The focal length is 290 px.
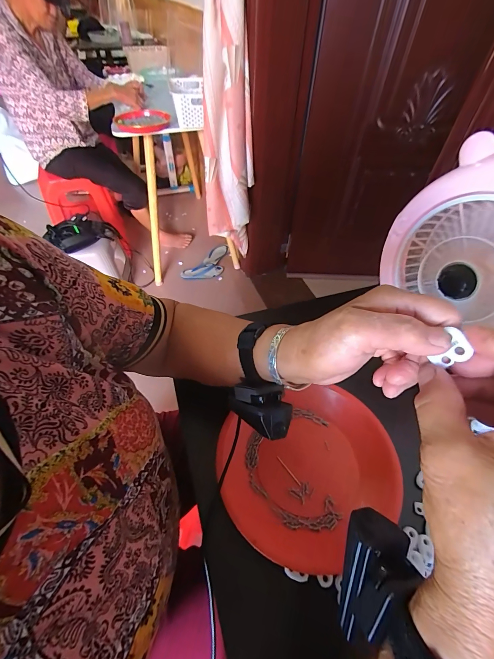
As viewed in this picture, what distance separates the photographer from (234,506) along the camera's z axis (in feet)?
0.971

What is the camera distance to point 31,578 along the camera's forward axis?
15.8cm

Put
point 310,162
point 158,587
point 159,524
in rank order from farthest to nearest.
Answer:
point 310,162 > point 159,524 > point 158,587

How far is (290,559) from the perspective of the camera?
0.876ft

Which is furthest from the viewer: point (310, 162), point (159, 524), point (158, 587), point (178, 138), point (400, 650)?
point (178, 138)

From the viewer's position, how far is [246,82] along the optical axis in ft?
3.359

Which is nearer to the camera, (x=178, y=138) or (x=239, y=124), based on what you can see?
(x=239, y=124)

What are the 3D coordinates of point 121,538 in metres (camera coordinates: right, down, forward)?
(-0.094, 0.158, 0.221)

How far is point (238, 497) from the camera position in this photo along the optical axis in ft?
0.999

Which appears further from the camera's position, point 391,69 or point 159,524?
point 391,69

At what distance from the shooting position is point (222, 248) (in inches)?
74.66

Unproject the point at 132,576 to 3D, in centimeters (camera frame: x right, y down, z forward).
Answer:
(-8.2, 17.7, 21.0)

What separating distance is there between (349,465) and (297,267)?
1.431 metres

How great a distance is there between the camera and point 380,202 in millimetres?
1438

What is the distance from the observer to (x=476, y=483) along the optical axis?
0.130 metres

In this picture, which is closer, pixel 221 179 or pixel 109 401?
pixel 109 401

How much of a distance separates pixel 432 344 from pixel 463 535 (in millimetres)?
94

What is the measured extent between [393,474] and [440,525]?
8.13 inches

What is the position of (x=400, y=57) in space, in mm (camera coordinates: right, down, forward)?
(568, -1003, 1084)

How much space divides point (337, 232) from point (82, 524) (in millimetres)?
1691

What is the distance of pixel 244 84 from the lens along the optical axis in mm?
1012

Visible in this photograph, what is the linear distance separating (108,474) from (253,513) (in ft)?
0.502

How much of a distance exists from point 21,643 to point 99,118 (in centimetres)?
218.9
